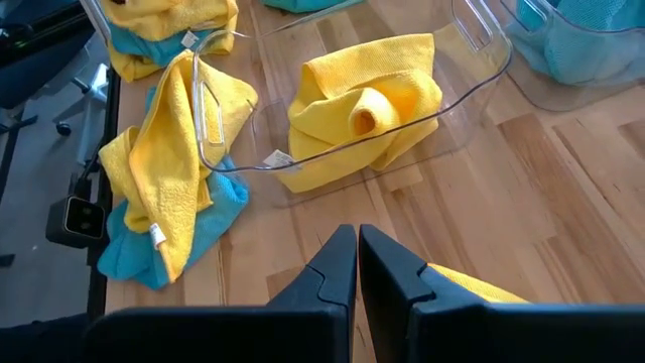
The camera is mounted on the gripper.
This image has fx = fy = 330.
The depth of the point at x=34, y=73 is 46.2 in.
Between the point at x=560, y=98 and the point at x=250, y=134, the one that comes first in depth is the point at x=560, y=98.
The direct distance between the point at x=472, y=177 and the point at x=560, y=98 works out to 4.9 in.
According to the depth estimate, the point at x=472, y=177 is 12.3 in from the camera.
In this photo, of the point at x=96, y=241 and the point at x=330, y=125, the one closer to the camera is the point at x=330, y=125.
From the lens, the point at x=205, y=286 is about 12.9 in away.
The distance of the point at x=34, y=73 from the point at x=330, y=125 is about 55.6 in.
